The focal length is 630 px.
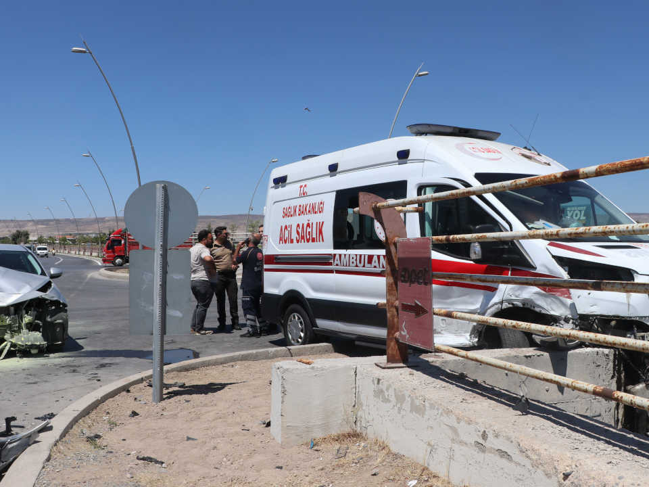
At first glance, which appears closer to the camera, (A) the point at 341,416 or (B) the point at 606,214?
(A) the point at 341,416

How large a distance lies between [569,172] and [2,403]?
211 inches

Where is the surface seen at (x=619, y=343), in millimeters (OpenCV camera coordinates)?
(1191, 405, 2555)

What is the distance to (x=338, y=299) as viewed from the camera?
7.59m

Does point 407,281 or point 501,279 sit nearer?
point 501,279

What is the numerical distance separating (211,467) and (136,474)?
0.45m

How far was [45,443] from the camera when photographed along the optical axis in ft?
13.7

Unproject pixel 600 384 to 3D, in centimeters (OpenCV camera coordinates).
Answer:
(200, 102, 459)

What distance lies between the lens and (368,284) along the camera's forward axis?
714 cm

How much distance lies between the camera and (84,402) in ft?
17.1

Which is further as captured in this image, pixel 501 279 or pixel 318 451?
pixel 318 451

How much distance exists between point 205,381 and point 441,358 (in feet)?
9.64

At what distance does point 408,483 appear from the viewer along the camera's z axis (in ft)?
10.9

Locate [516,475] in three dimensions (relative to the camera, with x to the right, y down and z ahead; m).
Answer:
(0.82, 0.99, 2.70)

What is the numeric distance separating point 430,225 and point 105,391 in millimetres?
3464

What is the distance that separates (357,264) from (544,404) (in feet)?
13.0

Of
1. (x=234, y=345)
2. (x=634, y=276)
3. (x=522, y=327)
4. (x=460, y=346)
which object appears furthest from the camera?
(x=234, y=345)

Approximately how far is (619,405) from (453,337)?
1.50 metres

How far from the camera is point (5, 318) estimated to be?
8238mm

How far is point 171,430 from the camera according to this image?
4771mm

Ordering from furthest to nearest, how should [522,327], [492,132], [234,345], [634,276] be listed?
[234,345]
[492,132]
[634,276]
[522,327]

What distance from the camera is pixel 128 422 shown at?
501 cm

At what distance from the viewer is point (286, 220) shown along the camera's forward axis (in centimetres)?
873
